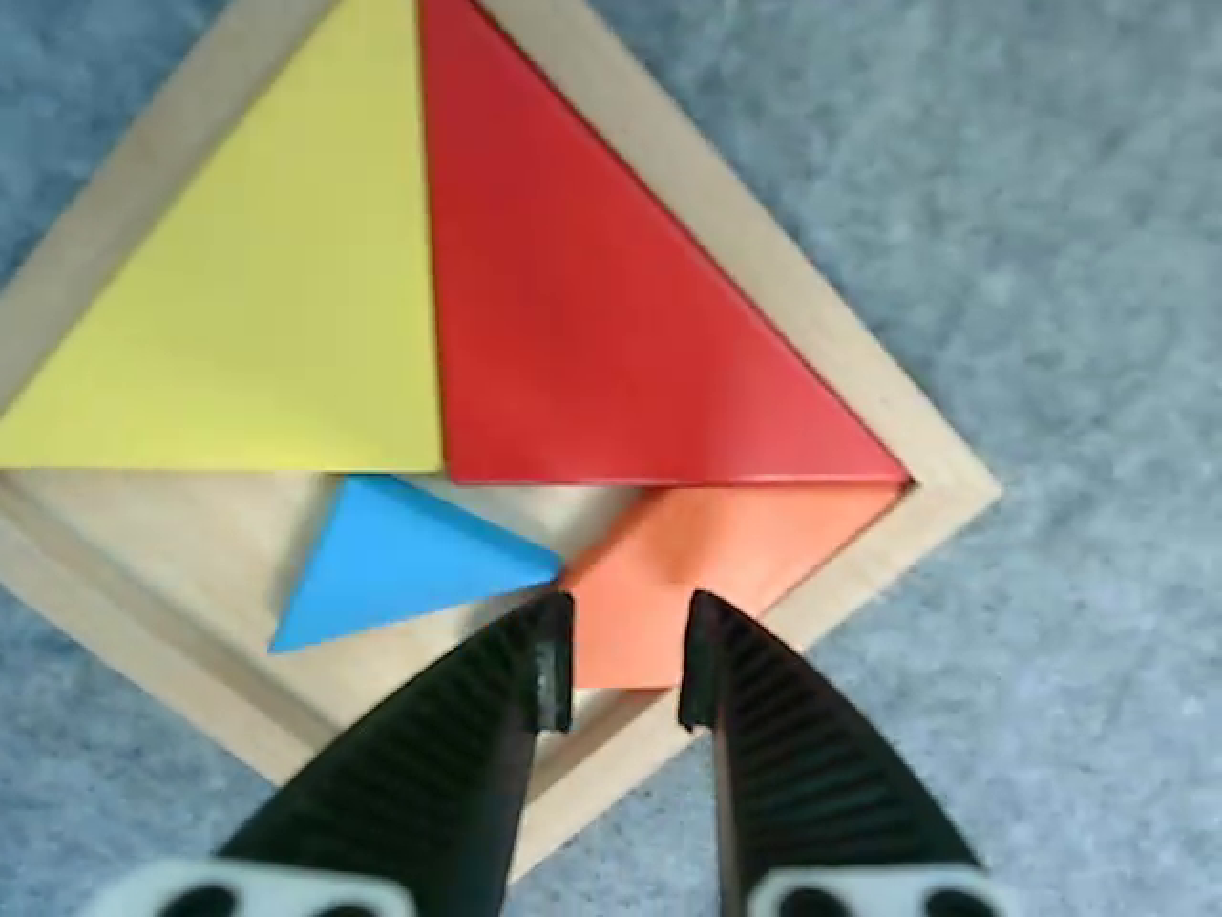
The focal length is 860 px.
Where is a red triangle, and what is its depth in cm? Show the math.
Position in the image: (592, 306)
Endpoints: (445, 444), (681, 227)
Apparent size = sqrt((681 - 445)^2 + (444 - 227)^2) = 321 px
True size ≈ 4.5 cm
Depth = focal length * true size / apparent size = 860 * 4.5 / 321 = 12.1 cm
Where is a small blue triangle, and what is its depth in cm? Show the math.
Position in the image: (392, 558)
Endpoints: (381, 477), (417, 616)
Apparent size = sqrt((417 - 381)^2 + (616 - 477)^2) = 144 px
True size ≈ 2.3 cm
Depth = focal length * true size / apparent size = 860 * 2.3 / 144 = 13.7 cm
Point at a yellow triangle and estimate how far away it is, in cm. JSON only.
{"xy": [266, 306], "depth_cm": 11.9}
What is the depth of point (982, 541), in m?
0.142
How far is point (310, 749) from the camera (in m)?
0.152
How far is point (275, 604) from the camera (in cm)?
14.6
